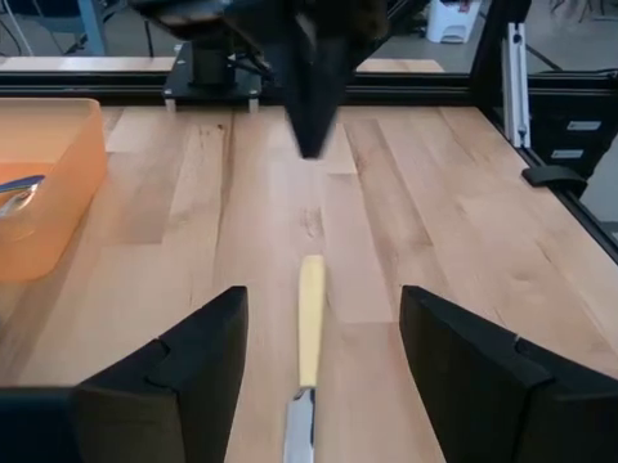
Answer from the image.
I need the offset from my fingertips to the knife @ (300, 432) along my own left/right, up/down and forward/back axes. No need to be exact.

0 centimeters left / 13 centimeters down / 8 centimeters forward.

